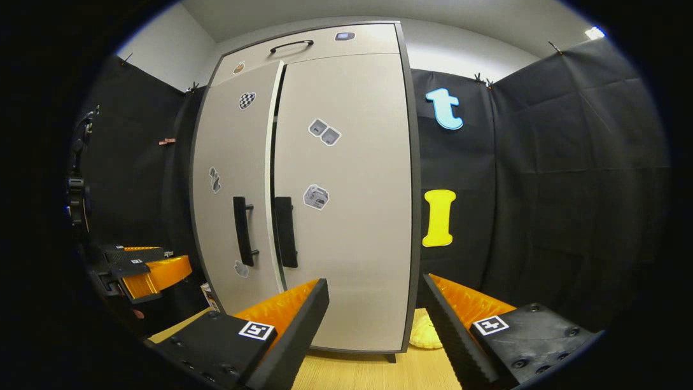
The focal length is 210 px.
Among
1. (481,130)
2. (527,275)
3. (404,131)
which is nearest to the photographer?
(404,131)

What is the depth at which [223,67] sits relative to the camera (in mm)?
429

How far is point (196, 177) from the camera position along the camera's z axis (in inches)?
17.26

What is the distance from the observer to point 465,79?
39.34 inches

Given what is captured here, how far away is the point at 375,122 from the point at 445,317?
14.17 inches

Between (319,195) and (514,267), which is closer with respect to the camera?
(319,195)

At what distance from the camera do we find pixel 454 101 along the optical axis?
3.223 ft

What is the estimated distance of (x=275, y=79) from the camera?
38.7cm

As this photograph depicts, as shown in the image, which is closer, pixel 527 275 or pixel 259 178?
pixel 259 178

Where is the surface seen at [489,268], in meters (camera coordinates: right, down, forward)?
(0.849, 0.522, 0.947)

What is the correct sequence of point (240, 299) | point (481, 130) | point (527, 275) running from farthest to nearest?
1. point (481, 130)
2. point (527, 275)
3. point (240, 299)

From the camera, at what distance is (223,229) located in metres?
0.430

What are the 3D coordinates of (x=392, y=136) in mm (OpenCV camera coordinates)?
(83, -123, 356)

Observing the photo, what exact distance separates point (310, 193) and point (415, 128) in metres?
0.241

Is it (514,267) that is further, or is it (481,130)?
(481,130)

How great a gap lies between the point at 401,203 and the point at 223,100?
21.05 inches

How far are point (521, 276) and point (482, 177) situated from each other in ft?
2.246

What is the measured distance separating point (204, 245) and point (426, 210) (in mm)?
981

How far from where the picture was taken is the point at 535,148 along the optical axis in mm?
660

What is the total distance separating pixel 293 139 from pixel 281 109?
9.0 centimetres

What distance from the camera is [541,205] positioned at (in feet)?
2.066

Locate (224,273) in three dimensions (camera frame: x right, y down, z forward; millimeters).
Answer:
(-330, 237, 441)

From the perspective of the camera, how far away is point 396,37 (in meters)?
0.363
